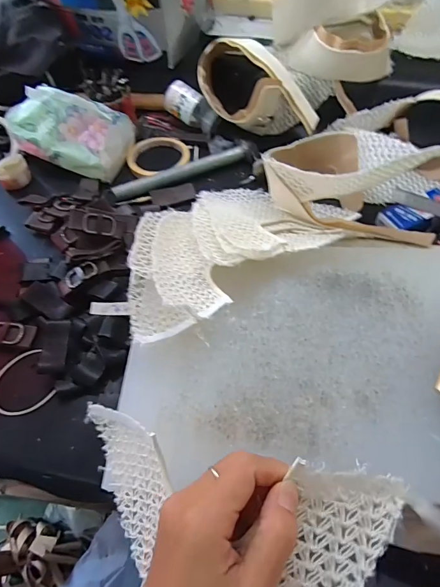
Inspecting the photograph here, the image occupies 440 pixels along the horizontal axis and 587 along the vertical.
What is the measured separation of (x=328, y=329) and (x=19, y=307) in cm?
34.6

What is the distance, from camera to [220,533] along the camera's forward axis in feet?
0.600

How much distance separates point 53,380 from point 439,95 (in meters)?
0.611

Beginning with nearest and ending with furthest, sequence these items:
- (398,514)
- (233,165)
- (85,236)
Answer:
(398,514)
(85,236)
(233,165)

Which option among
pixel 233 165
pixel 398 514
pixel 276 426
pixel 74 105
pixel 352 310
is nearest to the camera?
pixel 398 514

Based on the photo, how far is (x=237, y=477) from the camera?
0.196 meters

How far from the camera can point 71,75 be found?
65.9 centimetres

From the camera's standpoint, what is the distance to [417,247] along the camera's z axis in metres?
0.453

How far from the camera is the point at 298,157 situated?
21.30 inches

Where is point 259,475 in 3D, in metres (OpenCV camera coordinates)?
(0.021, 0.096, 0.200)

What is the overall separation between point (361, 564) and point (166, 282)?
0.882ft

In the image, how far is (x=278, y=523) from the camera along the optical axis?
0.614 ft

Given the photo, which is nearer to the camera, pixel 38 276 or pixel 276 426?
pixel 276 426

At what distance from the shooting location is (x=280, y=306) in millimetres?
396

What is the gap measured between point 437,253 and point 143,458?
393 millimetres

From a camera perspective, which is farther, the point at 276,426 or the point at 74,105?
the point at 74,105

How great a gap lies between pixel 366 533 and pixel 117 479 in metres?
0.186

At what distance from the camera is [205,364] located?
35.8cm

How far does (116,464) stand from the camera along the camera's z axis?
30.0 centimetres

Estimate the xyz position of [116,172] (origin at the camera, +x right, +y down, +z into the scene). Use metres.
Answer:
(-0.156, -0.183, 0.585)

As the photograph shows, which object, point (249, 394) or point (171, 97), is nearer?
point (249, 394)

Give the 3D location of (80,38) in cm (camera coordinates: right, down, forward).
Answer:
(-21.3, -39.1, 59.8)

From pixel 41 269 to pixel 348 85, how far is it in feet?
1.740
